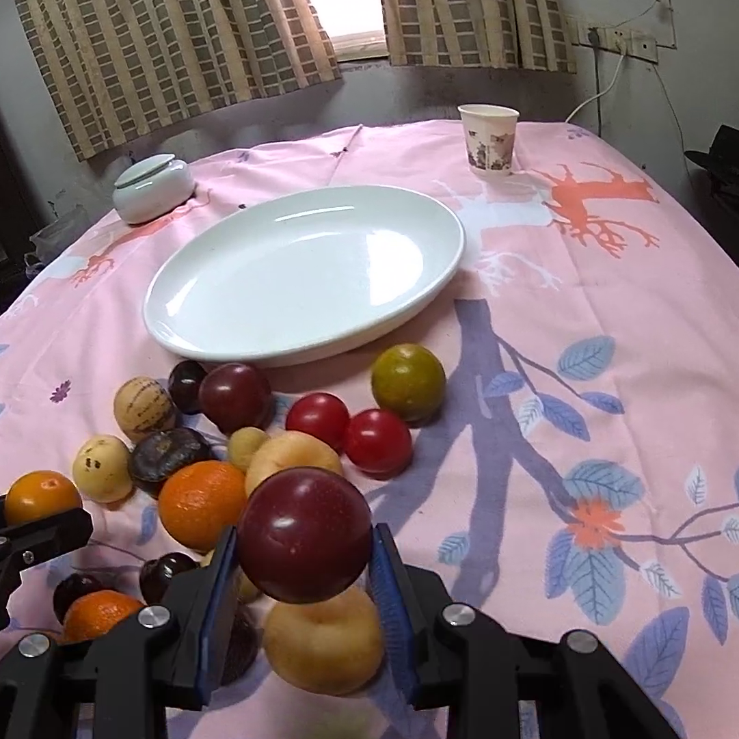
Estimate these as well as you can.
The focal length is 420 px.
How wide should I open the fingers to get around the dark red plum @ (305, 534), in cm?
I'd estimate 3.7 cm.
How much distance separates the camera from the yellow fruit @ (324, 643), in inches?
The yellow fruit @ (324, 643) sits about 5.2 in away.
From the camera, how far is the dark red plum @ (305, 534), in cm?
It's about 10.5 cm away.
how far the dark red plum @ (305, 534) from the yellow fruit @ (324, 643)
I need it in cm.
5.4 cm or so.
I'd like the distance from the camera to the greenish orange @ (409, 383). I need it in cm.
The camera is 19.6 cm from the greenish orange @ (409, 383).
